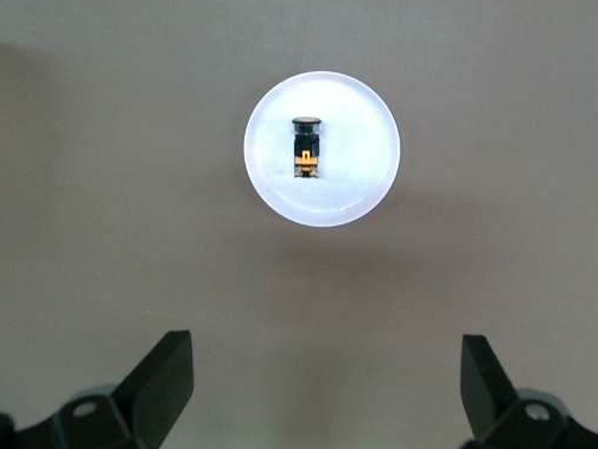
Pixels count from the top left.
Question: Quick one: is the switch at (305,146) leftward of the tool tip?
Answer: yes

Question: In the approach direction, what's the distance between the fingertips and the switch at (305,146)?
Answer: 14.5 in

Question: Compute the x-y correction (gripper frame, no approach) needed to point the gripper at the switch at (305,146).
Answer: left: 1.9 in, up: 2.1 in

